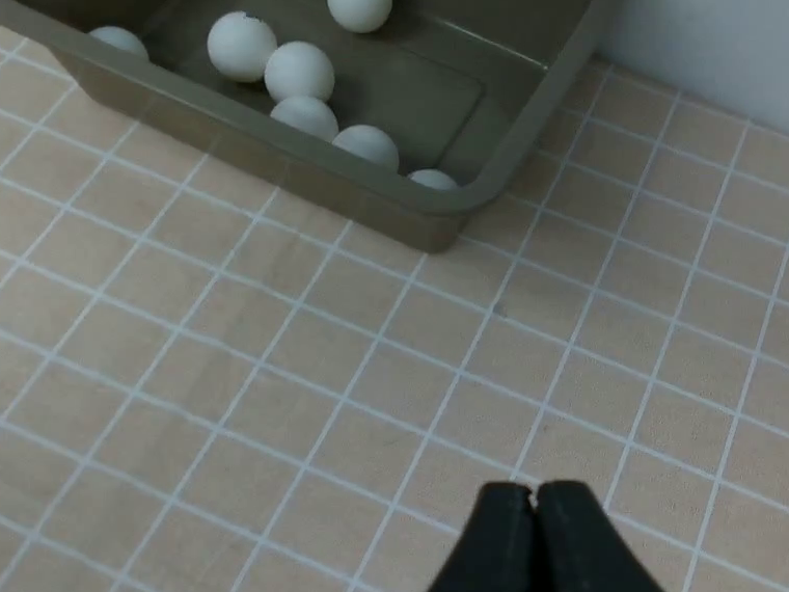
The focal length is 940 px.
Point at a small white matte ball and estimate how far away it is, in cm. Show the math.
Location: (379, 143)
Endpoints: (343, 131), (398, 156)
Size in the image = sqrt((398 - 343)^2 + (156 - 131)^2) = 60 px
Physical size: about 3.3 cm
Depth = focal length * physical size / size in the image = 940 * 3.3 / 60 = 51.7 cm
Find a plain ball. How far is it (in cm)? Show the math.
Location: (300, 71)
Endpoints: (265, 72), (333, 70)
Size in the image = sqrt((333 - 265)^2 + (72 - 70)^2) = 68 px
Physical size: about 4.0 cm
Depth = focal length * physical size / size in the image = 940 * 4.0 / 68 = 55.3 cm
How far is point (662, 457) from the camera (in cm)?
48.3
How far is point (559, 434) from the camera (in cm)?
48.4
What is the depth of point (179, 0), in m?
0.614
